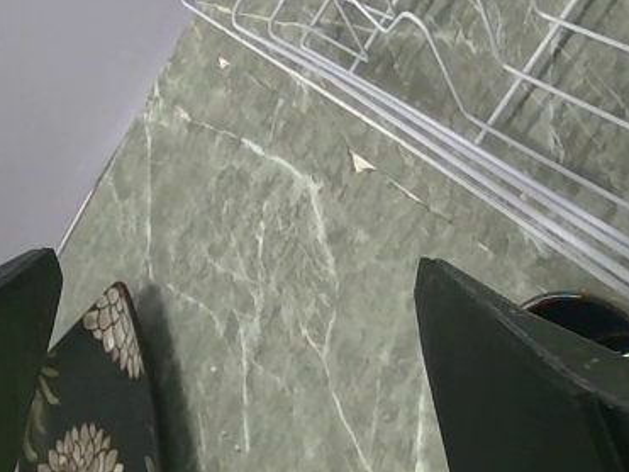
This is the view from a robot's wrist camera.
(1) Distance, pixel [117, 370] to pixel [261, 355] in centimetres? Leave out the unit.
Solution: 15.5
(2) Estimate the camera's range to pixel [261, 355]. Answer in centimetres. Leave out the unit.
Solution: 44.6
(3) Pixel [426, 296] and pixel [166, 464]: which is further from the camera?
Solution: pixel [166, 464]
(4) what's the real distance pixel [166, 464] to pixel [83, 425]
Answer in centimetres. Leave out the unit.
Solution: 11.1
